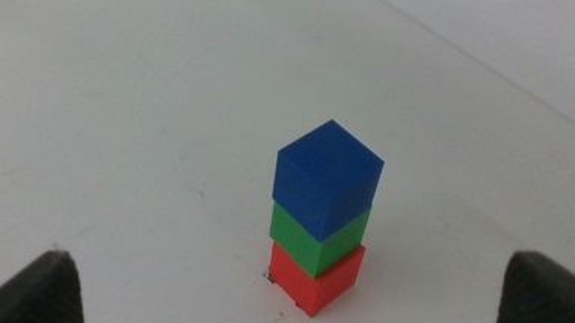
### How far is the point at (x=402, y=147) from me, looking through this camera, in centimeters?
Relative to the camera, the point at (x=402, y=147) sits at a depth of 66.6 centimeters.

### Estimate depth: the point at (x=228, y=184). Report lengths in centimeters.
The point at (x=228, y=184) is at a depth of 61.1 centimeters.

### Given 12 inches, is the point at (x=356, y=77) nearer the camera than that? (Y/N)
N.

